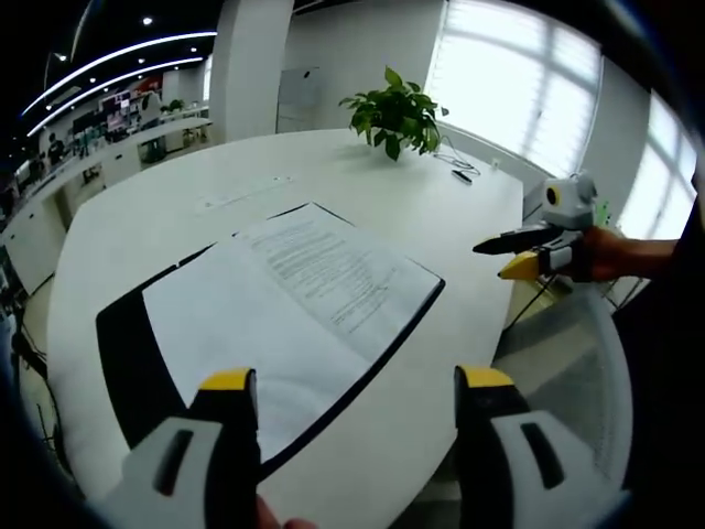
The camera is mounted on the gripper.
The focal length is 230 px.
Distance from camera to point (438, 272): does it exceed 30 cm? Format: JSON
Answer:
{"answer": true}
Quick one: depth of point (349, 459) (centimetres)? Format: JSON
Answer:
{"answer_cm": 16.1}
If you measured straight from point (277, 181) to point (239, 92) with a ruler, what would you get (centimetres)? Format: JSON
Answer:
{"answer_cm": 244.2}
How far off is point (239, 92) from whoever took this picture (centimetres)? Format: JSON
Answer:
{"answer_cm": 185.6}
